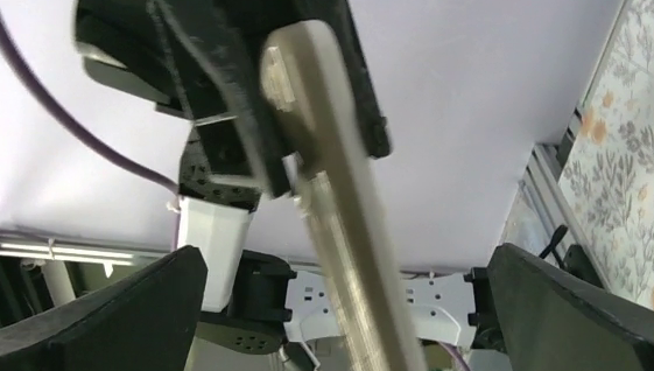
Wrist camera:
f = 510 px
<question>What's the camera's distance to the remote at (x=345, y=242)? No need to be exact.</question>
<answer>15 cm, roughly.</answer>
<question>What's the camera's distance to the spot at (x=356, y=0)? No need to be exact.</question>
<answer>65 cm, roughly.</answer>
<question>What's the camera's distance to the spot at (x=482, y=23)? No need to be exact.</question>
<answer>66 cm, roughly.</answer>
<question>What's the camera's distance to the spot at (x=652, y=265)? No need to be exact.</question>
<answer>46 cm, roughly.</answer>
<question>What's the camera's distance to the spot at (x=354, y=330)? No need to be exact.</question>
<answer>16 cm, roughly.</answer>
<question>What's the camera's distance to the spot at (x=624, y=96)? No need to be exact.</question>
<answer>53 cm, roughly.</answer>
